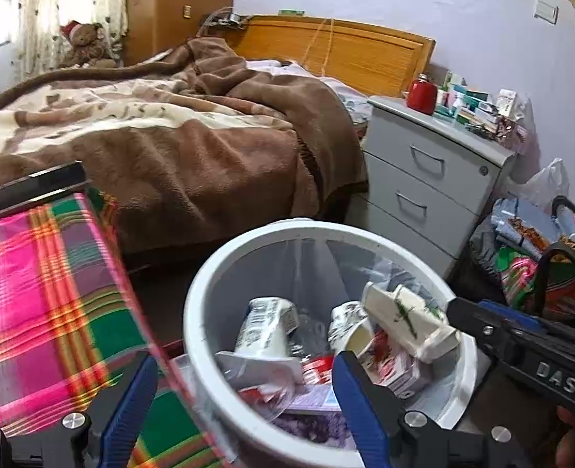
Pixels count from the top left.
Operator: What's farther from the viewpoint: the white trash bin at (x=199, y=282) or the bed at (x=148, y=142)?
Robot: The bed
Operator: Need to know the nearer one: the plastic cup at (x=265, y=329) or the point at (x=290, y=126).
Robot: The plastic cup at (x=265, y=329)
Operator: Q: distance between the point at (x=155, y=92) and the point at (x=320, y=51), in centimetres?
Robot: About 75 cm
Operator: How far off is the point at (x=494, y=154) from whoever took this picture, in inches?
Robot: About 24 in
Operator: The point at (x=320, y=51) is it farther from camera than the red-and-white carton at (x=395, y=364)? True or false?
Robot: True
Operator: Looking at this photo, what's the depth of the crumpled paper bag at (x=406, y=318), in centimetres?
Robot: About 24 cm
